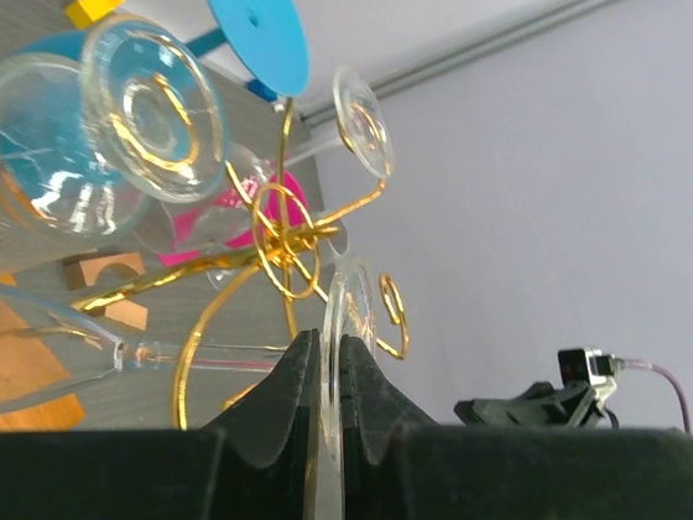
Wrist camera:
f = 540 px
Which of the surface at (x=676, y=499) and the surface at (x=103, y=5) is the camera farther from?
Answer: the surface at (x=103, y=5)
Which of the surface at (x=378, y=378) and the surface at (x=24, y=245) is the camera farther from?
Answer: the surface at (x=24, y=245)
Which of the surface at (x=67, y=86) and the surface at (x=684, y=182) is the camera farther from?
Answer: the surface at (x=684, y=182)
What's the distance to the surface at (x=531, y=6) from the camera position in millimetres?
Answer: about 879 mm
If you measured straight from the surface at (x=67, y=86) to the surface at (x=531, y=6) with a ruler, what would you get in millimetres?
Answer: about 885 mm
